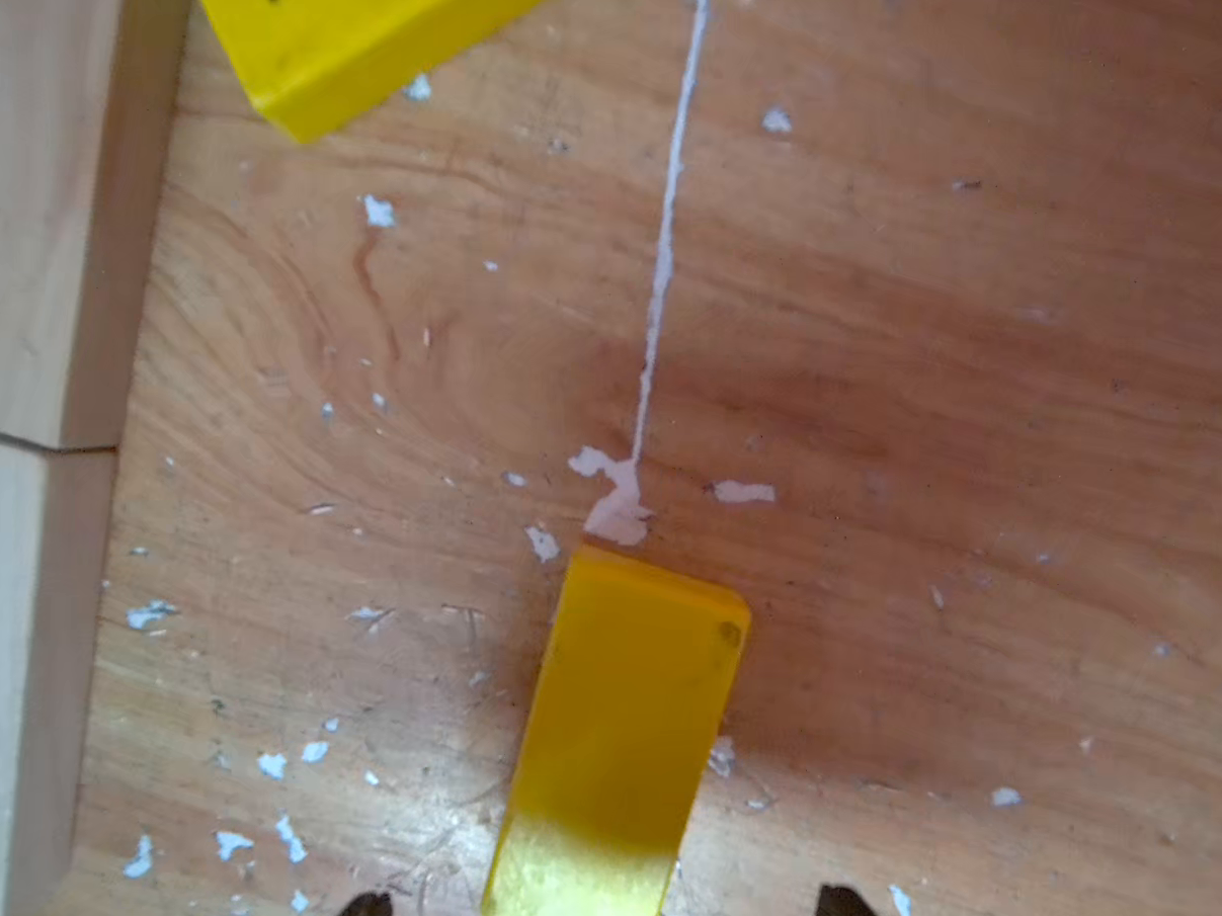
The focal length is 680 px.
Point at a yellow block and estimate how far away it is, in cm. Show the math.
Position in the image: (644, 647)
Edges: (526, 730), (699, 783)
Size in the image = sqrt((699 - 526)^2 + (783 - 730)^2) = 181 px
Physical size ≈ 2.8 cm
Depth = focal length * physical size / size in the image = 680 * 2.8 / 181 = 10.5 cm
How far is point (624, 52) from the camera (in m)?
0.10
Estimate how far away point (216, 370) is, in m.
0.11
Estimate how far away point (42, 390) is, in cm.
10.2
